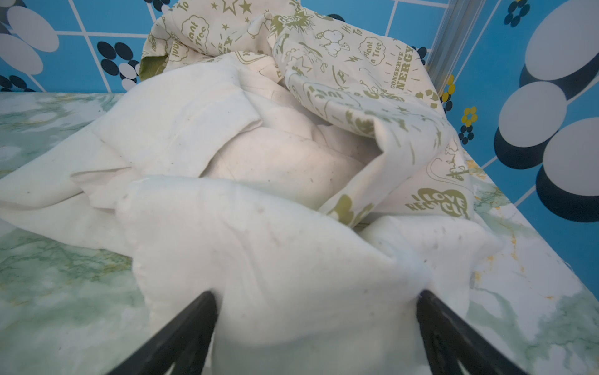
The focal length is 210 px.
In the gripper frame, the vertical correction needed to align with the cloth seen at 296,139 is 1.9 inches up.
Laterally, the cloth seen at 296,139 lies away from the gripper tips by 0.4 inches left.
Along where the gripper points, the separation between its tips and the cloth seen at 296,139 is 2.8 inches.
